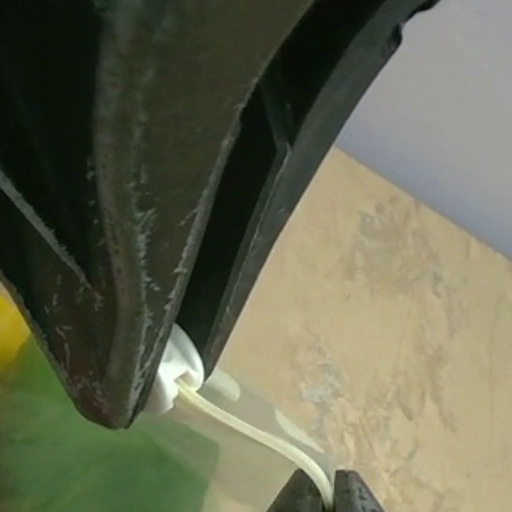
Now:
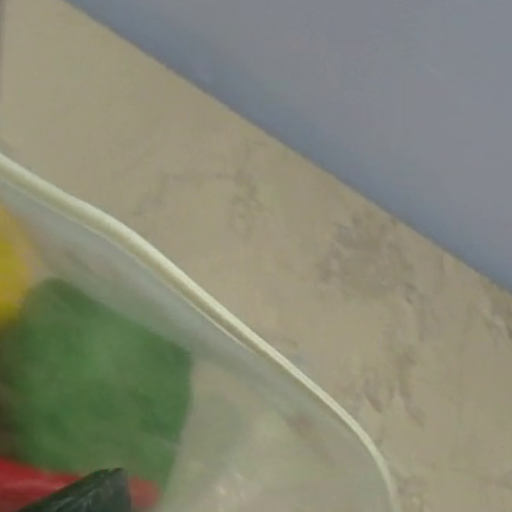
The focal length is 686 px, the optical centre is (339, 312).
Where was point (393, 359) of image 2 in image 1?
[423, 361]
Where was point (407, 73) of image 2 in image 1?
[437, 47]
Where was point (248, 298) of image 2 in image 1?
[271, 304]
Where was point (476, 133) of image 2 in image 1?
[509, 111]
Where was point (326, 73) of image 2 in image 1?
hidden
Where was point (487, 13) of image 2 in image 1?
out of view
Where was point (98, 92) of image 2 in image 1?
hidden
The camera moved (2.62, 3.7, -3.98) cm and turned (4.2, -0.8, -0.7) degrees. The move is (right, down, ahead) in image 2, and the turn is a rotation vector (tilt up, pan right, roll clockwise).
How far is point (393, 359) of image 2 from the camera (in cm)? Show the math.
Match in image 1: (423, 361)
Lens distortion: small
With the camera's turn undone = (423, 361) rotated by (-4.2, 0.8, 0.7) degrees = (433, 413)
Disparity in y = 413 - 359 = 54 px
Pixels from centre = 413 - 312 = 101 px
Depth = (focal length * move down - pixels from centre * move ahead) / disparity = (686 * 3.7 - 101 * (-3.98)) / 54 = (2538.2 - (-401.98)) / 54 = 2940.18 / 54 = 54.4 cm
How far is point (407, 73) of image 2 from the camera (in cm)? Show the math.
Match in image 1: (437, 47)
Lens distortion: small
With the camera's turn undone = (437, 47) rotated by (-4.2, 0.8, 0.7) degrees = (447, 104)
Disparity in x = 447 - 407 = 40 px
Pixels from centre = 447 - 339 = 108 px
Depth = (focal length * move right - pixels from centre * move ahead) / disparity = (686 * 2.62 - 108 * (-3.98)) / 40 = (1797.32 - (-429.84)) / 40 = 2227.16 / 40 = 55.7 cm
